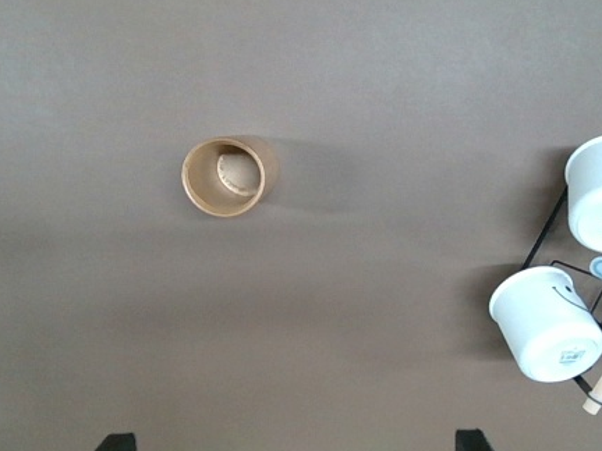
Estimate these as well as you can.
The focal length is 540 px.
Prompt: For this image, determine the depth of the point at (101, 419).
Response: The depth is 75 cm.

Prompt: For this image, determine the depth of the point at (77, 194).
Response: The depth is 69 cm.

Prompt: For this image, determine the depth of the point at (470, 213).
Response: The depth is 64 cm.

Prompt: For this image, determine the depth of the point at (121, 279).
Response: The depth is 71 cm.

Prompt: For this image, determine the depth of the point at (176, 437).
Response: The depth is 74 cm.

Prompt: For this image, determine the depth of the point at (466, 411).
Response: The depth is 70 cm.

